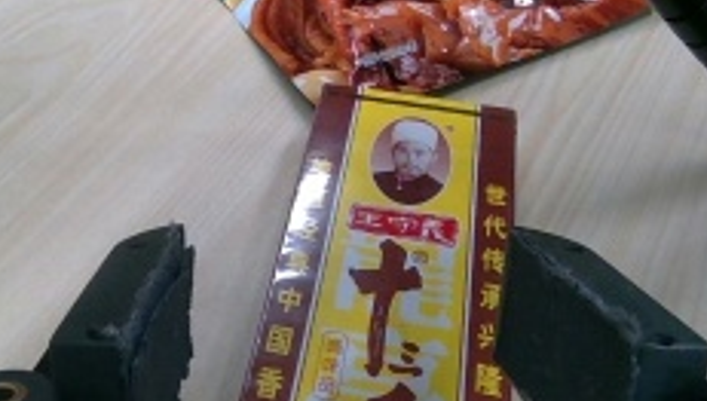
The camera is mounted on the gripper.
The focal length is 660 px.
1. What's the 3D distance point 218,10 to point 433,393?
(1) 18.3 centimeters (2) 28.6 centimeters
1
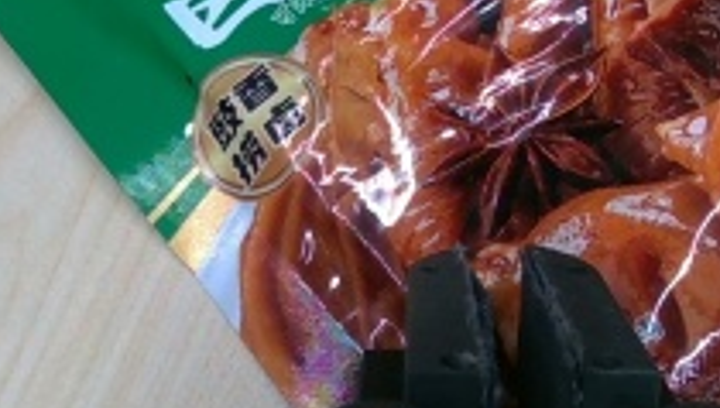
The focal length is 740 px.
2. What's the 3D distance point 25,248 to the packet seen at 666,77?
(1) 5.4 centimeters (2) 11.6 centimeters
2
